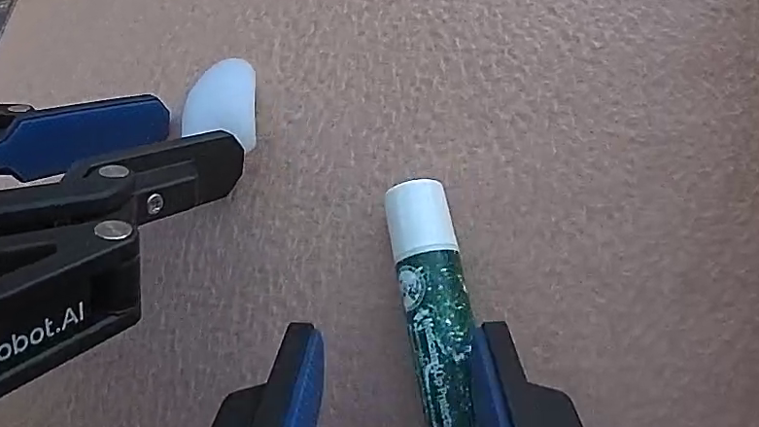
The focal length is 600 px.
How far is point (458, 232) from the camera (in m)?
0.152
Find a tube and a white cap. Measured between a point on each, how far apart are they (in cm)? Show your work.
Tube: at (437, 311), depth ≈ 12.9 cm
White cap: at (416, 206), depth ≈ 14.2 cm
Offset in the image plane ≈ 2.3 cm
Depth offset = 14.2 - 12.9 = 1.3 cm
Total distance = sqrt(offset in the image plane^2 + depth offset^2) = sqrt(2.3^2 + 1.3^2) = 2.6 cm
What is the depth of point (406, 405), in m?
0.139
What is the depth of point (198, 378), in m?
0.151
